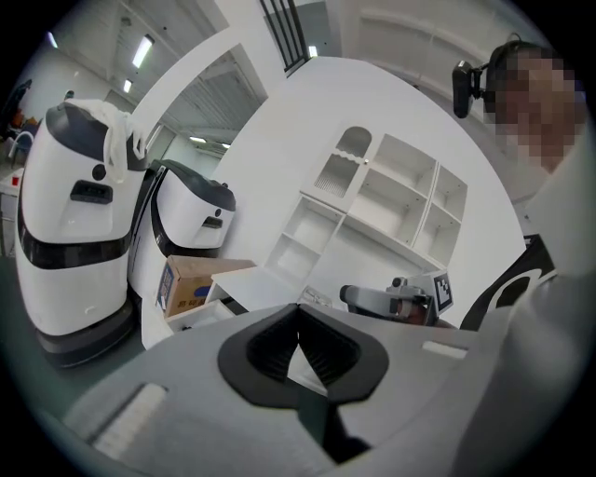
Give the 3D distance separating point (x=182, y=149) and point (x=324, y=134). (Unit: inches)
235.9 inches
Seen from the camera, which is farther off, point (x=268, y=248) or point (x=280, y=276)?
point (x=268, y=248)
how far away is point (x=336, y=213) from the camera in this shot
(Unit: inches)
31.0 inches
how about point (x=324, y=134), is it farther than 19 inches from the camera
yes
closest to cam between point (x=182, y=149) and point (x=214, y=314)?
point (x=214, y=314)
